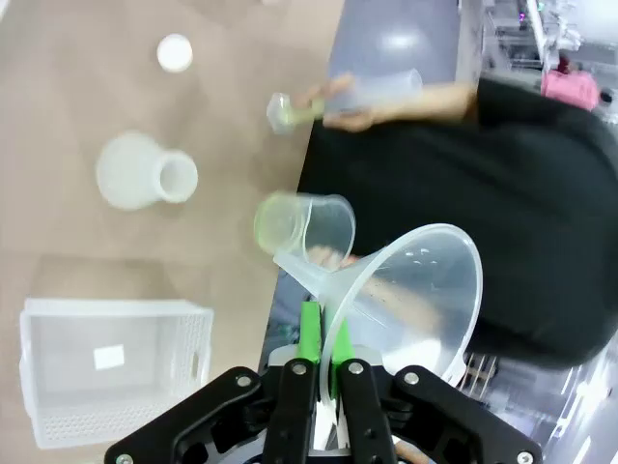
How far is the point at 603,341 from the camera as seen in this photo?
41.5cm

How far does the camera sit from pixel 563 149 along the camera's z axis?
44.3 centimetres

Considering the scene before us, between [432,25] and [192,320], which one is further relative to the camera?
[432,25]

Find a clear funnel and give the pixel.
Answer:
(410, 290)

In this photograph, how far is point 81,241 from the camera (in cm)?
40.6

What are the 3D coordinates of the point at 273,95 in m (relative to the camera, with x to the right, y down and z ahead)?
(-0.065, -0.254, 0.595)

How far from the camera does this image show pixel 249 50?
0.535 m

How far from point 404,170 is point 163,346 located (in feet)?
1.654

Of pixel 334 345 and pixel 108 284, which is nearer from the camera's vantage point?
pixel 334 345

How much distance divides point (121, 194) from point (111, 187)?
1.8cm

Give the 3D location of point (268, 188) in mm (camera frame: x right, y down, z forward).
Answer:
(-75, -87, 634)

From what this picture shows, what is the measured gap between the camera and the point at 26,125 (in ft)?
1.044

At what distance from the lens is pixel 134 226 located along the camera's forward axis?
1.515ft

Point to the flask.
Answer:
(145,174)

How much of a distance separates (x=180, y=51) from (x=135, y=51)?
0.223 feet

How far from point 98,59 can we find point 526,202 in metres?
0.656

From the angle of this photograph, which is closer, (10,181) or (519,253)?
(10,181)

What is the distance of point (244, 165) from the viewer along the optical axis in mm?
584

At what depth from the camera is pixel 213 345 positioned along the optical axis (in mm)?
608
